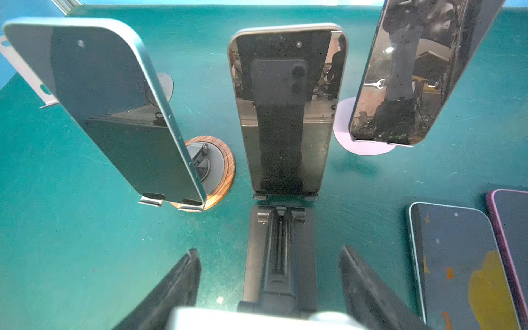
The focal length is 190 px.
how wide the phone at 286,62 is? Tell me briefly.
The phone at 286,62: about 6.9 centimetres.
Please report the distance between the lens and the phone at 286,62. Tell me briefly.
11.2 centimetres, roughly.
